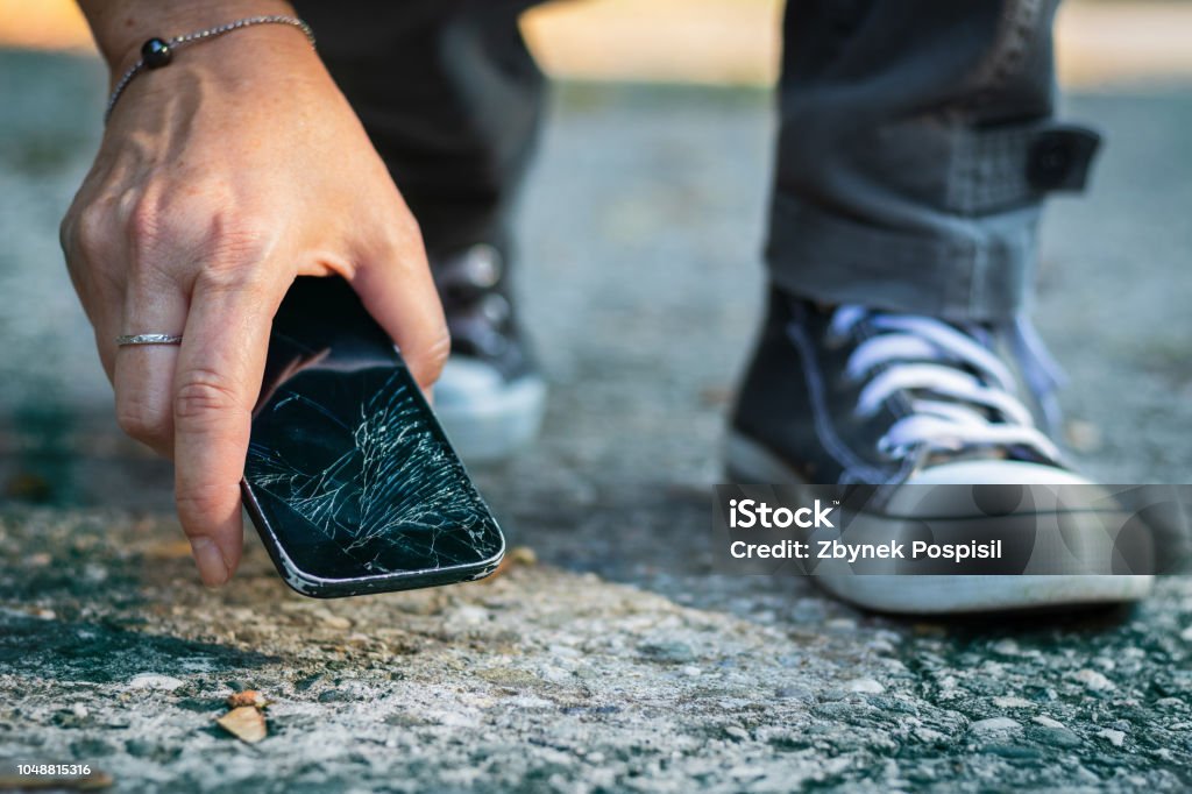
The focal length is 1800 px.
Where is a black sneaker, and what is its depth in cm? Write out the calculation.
Location: (903, 437)
Opposite edges: (764, 337), (1140, 597)
Span in pixels = √((1140 − 764)² + (597 − 337)²) = 457 px
Physical span ≈ 19.0 cm
Distance from the camera = focal length × physical span ÷ span in pixels = 1800 × 19.0 ÷ 457 = 74.8 cm
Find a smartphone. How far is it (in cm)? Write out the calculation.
Location: (356, 460)
Opposite edges: (288, 293), (409, 587)
Span in pixels = √((409 − 288)² + (587 − 293)²) = 318 px
Physical span ≈ 11.2 cm
Distance from the camera = focal length × physical span ÷ span in pixels = 1800 × 11.2 ÷ 318 = 63.4 cm
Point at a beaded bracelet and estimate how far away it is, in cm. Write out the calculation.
Location: (165, 48)
Opposite edges: (108, 98), (295, 16)
Span in pixels = √((295 − 108)² + (98 − 16)²) = 204 px
Physical span ≈ 7.3 cm
Distance from the camera = focal length × physical span ÷ span in pixels = 1800 × 7.3 ÷ 204 = 64.4 cm
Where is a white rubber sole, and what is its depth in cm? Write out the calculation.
Location: (939, 587)
Opposite edges: (729, 476), (1143, 597)
Span in pixels = √((1143 − 729)² + (597 − 476)²) = 431 px
Physical span ≈ 16.3 cm
Distance from the camera = focal length × physical span ÷ span in pixels = 1800 × 16.3 ÷ 431 = 68.1 cm
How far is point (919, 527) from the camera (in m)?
0.694
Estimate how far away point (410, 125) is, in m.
0.917
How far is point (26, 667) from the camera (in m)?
0.618
